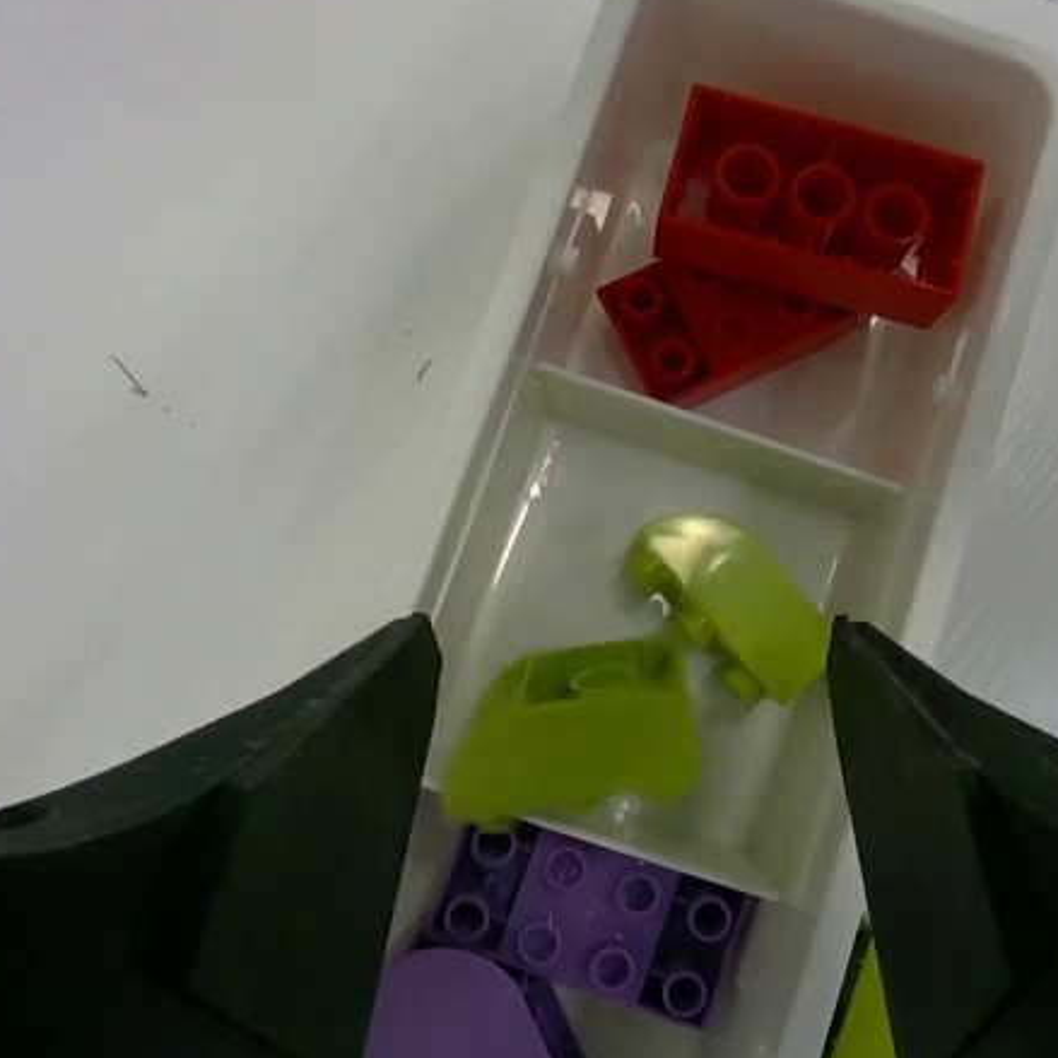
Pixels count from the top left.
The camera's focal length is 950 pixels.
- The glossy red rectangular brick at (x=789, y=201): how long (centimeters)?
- 6.3 cm
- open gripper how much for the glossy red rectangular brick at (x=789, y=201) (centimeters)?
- 3.6 cm
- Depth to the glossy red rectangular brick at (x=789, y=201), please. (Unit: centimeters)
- 19.4 cm
